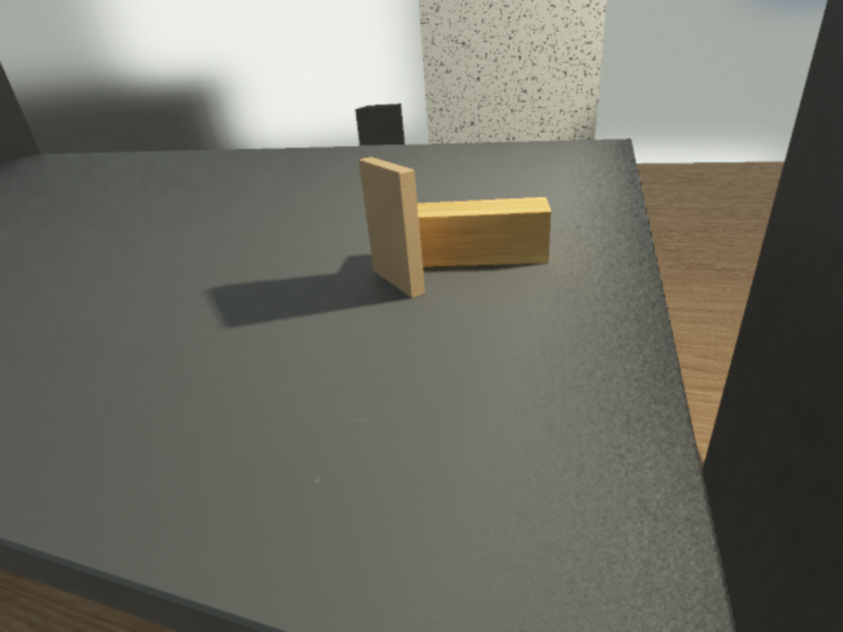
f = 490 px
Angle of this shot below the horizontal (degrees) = 29 deg
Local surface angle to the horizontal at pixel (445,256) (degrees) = 90 deg
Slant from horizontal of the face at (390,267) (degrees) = 90 deg
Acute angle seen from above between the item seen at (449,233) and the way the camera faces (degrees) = 81 deg
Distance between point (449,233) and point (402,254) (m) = 0.07 m
